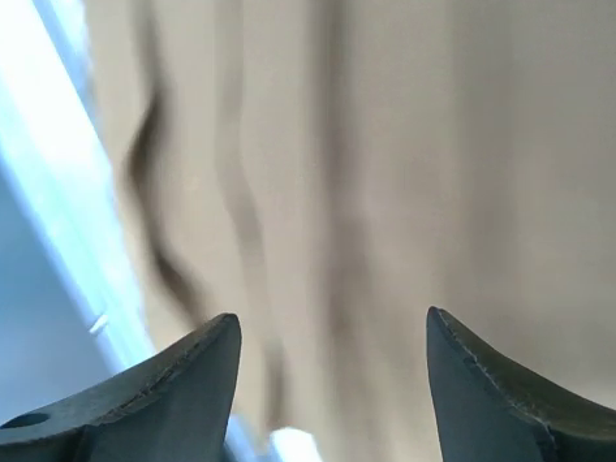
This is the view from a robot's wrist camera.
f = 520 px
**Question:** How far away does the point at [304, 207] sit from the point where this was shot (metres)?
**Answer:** 0.249 m.

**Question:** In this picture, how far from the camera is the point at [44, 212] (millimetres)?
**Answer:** 370 mm.

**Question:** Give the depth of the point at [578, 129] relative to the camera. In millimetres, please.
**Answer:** 172 mm.

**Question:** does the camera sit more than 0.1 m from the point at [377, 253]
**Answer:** Yep.

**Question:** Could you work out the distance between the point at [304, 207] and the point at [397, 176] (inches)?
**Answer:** 2.1 in.

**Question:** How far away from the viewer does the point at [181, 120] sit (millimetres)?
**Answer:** 270 mm.

